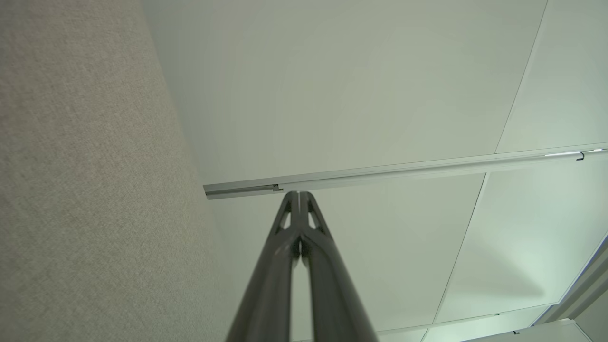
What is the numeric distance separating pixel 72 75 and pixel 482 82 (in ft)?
2.957

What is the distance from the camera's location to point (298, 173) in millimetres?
786

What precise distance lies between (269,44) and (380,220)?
73.4 cm

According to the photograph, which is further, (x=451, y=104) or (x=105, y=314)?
(x=451, y=104)

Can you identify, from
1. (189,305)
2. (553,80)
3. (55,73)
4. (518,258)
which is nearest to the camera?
(55,73)

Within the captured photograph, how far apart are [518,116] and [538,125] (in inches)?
3.93

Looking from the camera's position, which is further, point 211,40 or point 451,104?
point 451,104

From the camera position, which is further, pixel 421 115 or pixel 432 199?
pixel 432 199

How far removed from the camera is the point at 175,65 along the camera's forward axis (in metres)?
0.567

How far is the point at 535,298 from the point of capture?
1.341 meters

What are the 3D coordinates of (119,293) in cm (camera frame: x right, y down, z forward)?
(-16.1, 9.8, 19.3)

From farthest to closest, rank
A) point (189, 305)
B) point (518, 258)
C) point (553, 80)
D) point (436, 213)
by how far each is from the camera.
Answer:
point (518, 258)
point (436, 213)
point (553, 80)
point (189, 305)

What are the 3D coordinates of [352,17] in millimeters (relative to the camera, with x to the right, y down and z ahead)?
(112, -398, 564)

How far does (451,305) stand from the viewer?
52.78 inches

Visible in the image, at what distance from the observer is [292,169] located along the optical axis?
775 millimetres

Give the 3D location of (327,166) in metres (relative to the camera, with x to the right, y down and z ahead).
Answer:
(0.072, -0.046, 0.787)

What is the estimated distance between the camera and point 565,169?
90.1 cm

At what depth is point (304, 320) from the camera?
3.828ft

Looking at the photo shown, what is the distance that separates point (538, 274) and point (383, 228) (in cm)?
115.4

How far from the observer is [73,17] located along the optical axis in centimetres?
18.0

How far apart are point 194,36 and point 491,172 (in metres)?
1.064

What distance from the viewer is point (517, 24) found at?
604mm

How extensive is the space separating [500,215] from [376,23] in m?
0.969
